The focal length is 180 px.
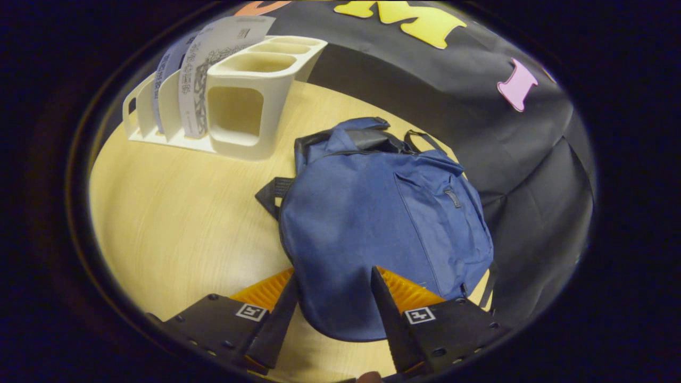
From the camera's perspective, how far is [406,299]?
0.299ft

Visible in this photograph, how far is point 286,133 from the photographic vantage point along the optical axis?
315 mm

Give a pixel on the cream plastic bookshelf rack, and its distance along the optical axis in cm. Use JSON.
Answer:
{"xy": [239, 106], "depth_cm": 16.9}

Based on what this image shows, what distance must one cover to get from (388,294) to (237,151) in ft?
0.909

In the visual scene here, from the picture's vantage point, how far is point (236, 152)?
22.7cm

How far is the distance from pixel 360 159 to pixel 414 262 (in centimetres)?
16.5

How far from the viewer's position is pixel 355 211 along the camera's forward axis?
0.635 ft

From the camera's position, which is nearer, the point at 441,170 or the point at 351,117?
the point at 441,170

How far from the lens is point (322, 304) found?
0.137 metres

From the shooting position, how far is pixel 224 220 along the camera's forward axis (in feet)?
0.634

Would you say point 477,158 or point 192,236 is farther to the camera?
point 477,158

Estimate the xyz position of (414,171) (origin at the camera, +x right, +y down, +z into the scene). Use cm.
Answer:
(12.9, -6.8, 26.5)

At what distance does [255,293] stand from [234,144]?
23.0 centimetres

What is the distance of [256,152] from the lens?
9.28 inches

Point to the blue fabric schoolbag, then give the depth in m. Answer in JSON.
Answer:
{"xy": [383, 223], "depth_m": 0.199}

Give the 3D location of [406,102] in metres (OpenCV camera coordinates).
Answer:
(0.240, -0.402, 0.460)

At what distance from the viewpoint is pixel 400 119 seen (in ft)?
1.734

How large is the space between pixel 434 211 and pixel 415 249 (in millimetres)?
80
